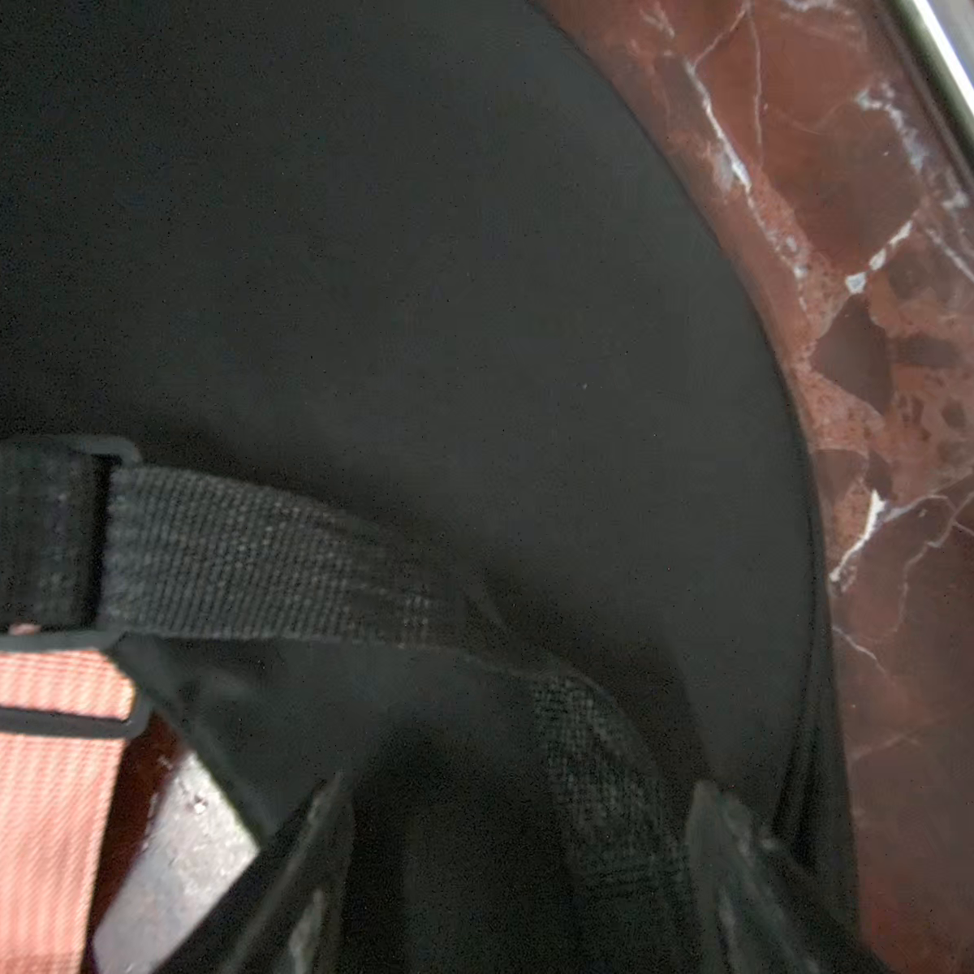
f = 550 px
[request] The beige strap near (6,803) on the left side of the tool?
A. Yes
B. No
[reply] A
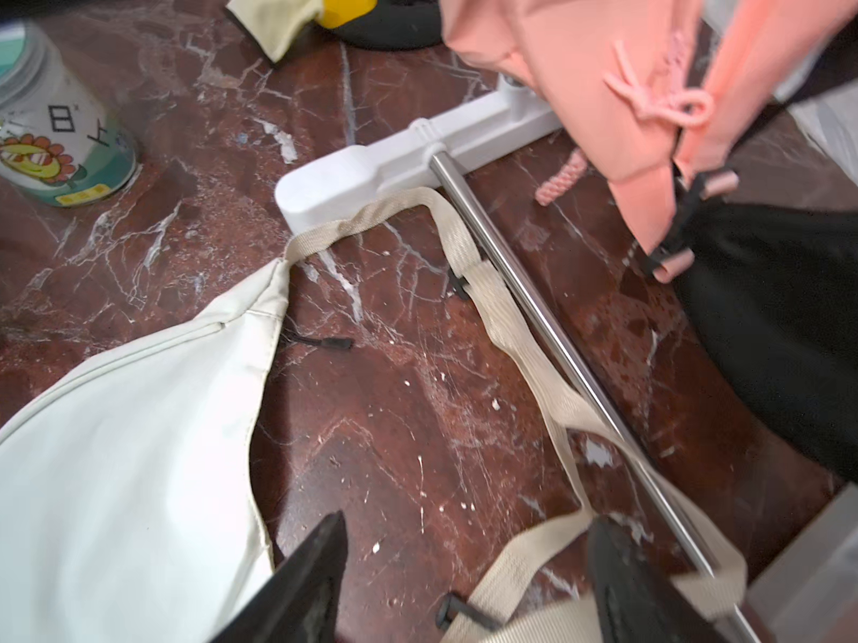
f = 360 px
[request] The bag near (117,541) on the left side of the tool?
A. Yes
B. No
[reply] A
